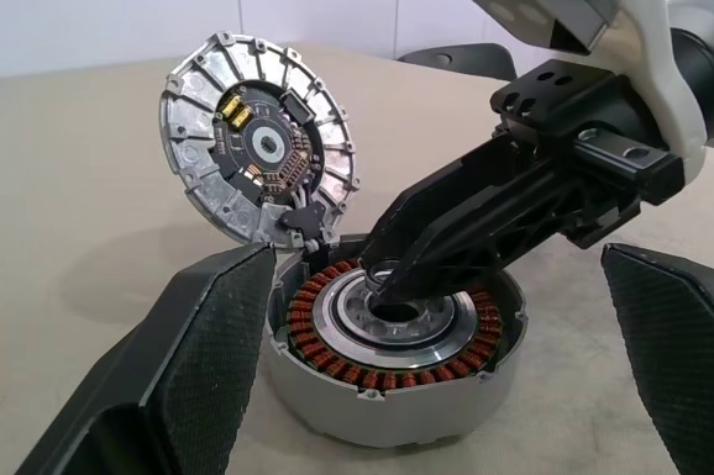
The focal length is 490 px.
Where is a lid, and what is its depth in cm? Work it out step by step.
Position in the image: (260, 148)
Edges: (187, 59), (335, 234)
Size in the image = √((335 − 187)² + (234 − 59)²) = 229 px
True size ≈ 8.6 cm
Distance from the camera = focal length × true size / size in the image = 490 × 8.6 / 229 = 18.4 cm
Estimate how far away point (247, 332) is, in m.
0.086
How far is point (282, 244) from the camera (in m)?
0.188
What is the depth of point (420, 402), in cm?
13.8
